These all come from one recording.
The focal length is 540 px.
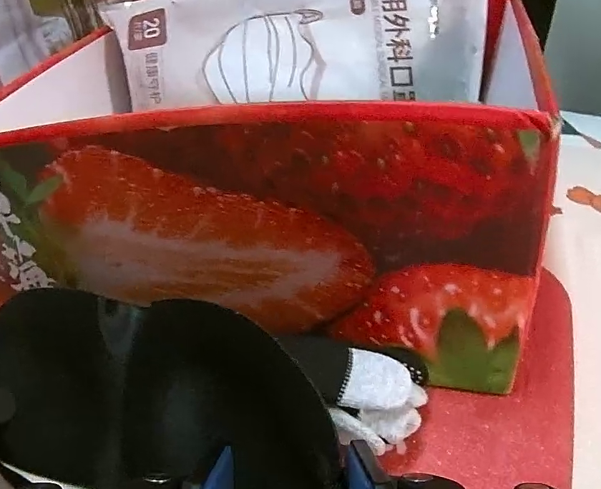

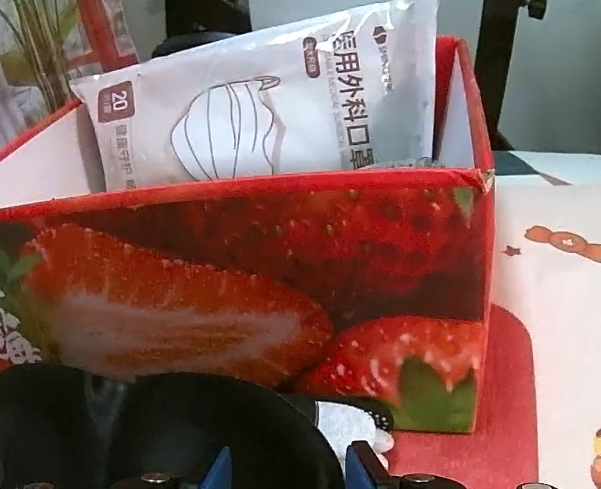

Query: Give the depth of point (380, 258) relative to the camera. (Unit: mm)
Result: It's roughly 178 mm from the lens.
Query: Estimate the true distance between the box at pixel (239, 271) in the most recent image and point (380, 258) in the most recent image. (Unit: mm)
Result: Just about 53 mm.
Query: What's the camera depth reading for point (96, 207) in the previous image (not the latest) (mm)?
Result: The camera is 211 mm from point (96, 207) in the previous image (not the latest).
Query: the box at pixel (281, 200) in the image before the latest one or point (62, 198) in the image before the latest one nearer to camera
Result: Pretty sure it's the box at pixel (281, 200) in the image before the latest one.
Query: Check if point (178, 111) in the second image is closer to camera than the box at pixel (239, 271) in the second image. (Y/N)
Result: N.
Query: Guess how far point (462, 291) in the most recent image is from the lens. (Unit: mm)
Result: Looks like 178 mm.
